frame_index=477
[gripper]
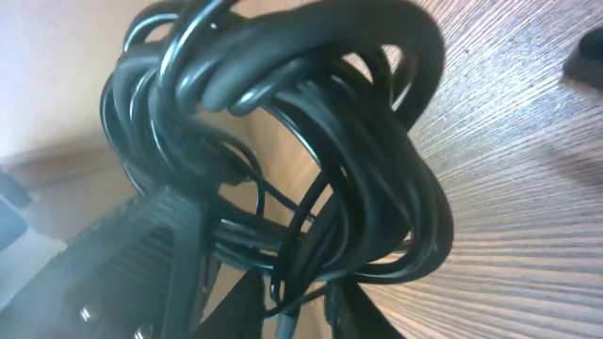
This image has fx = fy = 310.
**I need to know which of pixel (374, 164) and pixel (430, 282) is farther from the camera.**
pixel (430, 282)

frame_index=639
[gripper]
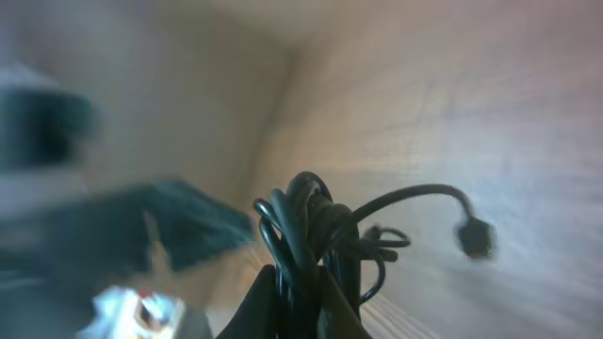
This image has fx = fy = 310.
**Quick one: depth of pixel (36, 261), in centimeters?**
15.1

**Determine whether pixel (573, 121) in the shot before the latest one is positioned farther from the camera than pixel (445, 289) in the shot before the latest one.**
No

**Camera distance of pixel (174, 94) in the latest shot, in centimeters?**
80.4

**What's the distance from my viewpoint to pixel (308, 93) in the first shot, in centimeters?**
7.0

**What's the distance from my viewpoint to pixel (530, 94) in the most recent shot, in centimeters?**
21.9

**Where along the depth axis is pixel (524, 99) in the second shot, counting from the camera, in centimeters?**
22.2

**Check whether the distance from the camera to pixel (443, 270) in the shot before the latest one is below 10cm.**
No

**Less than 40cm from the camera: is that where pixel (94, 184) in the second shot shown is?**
No

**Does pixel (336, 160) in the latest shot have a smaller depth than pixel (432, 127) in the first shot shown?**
No

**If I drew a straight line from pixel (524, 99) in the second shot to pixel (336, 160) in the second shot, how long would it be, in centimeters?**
25.1

